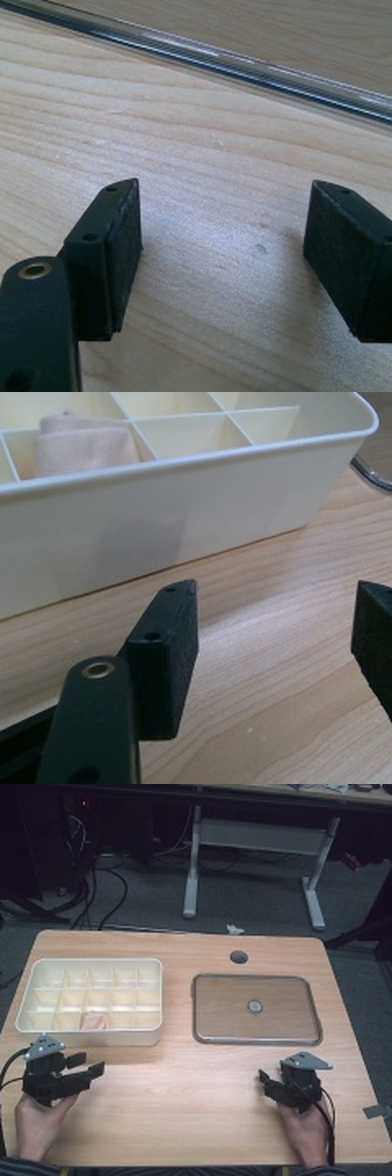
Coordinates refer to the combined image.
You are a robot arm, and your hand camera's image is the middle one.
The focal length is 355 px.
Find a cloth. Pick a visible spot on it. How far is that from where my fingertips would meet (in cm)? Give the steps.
Where the fingertips would meet: pixel (274, 608), depth ≈ 11.2 cm
Cloth: pixel (84, 444), depth ≈ 15.1 cm
Ahead = object depth − fingertip depth = 15.1 − 11.2 = 3.9 cm
Right of the fingertips ≈ -7.8 cm
Down from the fingertips ≈ -6.8 cm
Distance = √(ahead² + right² + down²) = √(3.9² + (-7.8)² + (-6.8)²) = 11.1 cm
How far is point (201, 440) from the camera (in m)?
0.208
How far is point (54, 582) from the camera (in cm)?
14.8
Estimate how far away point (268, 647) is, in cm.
18.3
